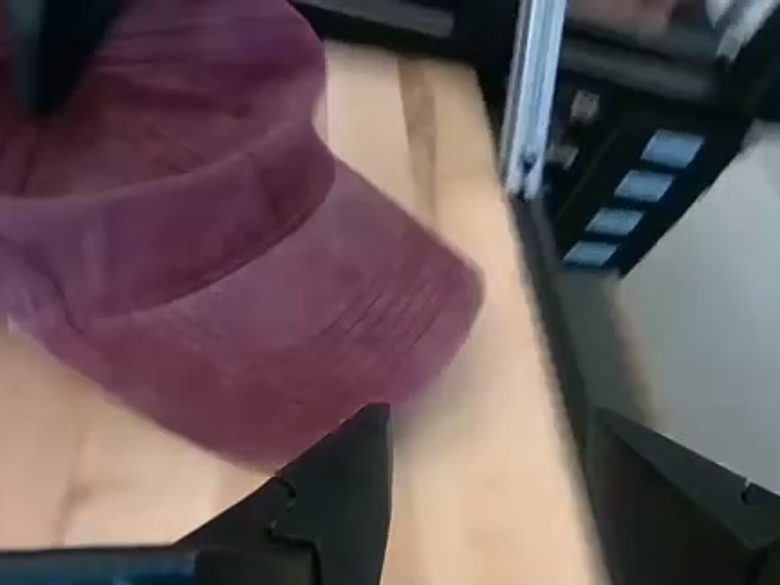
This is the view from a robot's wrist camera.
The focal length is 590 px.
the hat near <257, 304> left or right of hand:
Left.
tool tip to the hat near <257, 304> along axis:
95 millimetres.
